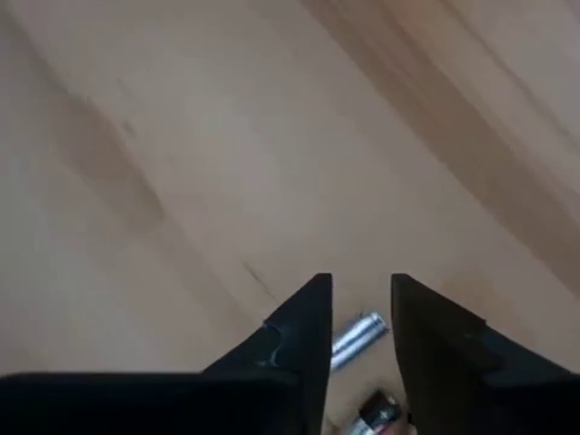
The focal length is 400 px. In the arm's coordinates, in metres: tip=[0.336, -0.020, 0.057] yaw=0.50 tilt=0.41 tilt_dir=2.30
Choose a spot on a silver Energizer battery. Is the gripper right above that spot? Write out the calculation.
Silver Energizer battery: at (365, 330)
Spot straight below the gripper: (359, 268)
Offset right in the image ≈ 0.002 m
Offset up in the image ≈ -0.025 m
Image right, in the arm's axes = (cos(yaw), sin(yaw)) = (cos(0.50), sin(0.50)) = (0.878, 0.479)
Image up, in the arm's axes = (-sin(yaw), cos(yaw)) = (-0.479, 0.878)
Move = offset right * image right + offset up * image up = 0.002 * (0.878, 0.479) + (-0.025) * (-0.479, 0.878) = (0.014, -0.021) m
New position = tip + move = (0.336, -0.020) + (0.014, -0.021) = (0.350, -0.041) m
Length of the move = sqrt(0.014^2 + (-0.021)^2) = 0.025 m
Lined up (within 0.02 m)? 0.025 >= 0.02, so no
